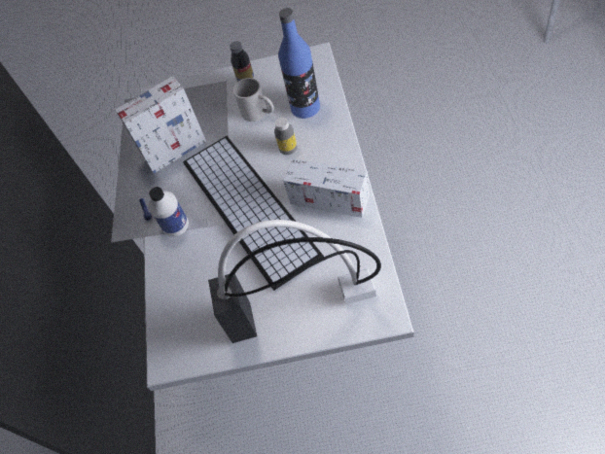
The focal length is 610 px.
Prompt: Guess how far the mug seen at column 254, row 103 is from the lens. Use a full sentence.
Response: Seen from the camera, the mug seen at column 254, row 103 lies at a depth of 1.50 metres.

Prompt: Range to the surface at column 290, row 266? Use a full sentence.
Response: Measured from the camera, the surface at column 290, row 266 is 1.30 metres away.

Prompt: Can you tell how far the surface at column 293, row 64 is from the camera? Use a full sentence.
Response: The distance from the camera to the surface at column 293, row 64 is 1.37 metres.

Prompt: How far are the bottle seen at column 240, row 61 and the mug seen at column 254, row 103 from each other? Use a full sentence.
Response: The straight-line distance between the bottle seen at column 240, row 61 and the mug seen at column 254, row 103 is 0.12 metres.

